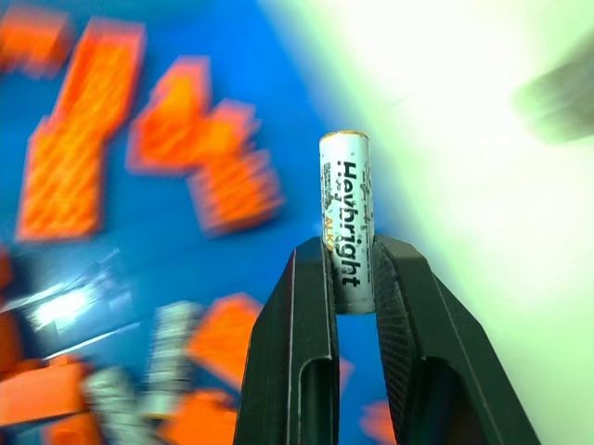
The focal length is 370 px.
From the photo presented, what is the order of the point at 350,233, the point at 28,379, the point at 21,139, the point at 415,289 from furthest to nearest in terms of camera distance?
the point at 21,139 → the point at 28,379 → the point at 350,233 → the point at 415,289

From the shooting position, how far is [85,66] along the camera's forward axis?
19.2 centimetres

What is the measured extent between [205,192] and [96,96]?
79mm

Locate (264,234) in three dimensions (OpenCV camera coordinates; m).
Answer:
(-0.013, 0.006, 0.174)

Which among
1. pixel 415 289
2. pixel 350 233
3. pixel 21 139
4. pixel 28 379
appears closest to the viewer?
pixel 415 289

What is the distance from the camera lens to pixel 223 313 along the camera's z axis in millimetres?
158

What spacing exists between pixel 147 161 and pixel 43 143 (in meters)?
0.049

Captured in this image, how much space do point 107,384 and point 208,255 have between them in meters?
0.064

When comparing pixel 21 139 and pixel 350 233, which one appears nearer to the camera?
pixel 350 233

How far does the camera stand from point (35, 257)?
0.160m

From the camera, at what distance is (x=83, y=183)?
170mm

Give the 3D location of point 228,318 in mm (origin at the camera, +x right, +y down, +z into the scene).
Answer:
(-28, 41, 157)

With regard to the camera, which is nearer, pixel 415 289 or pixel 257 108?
pixel 415 289

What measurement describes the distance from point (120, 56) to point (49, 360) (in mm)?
156

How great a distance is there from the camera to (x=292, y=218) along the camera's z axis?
0.581 ft

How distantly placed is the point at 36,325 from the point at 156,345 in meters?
0.051

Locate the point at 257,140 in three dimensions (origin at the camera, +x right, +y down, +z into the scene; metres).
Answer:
(-0.018, -0.042, 0.189)

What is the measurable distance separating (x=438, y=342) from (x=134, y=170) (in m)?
0.162

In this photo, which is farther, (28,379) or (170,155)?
(170,155)

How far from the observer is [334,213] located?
0.092 metres

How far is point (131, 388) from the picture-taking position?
0.472 ft

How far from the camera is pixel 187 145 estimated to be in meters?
0.182

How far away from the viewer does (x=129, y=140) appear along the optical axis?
0.183m
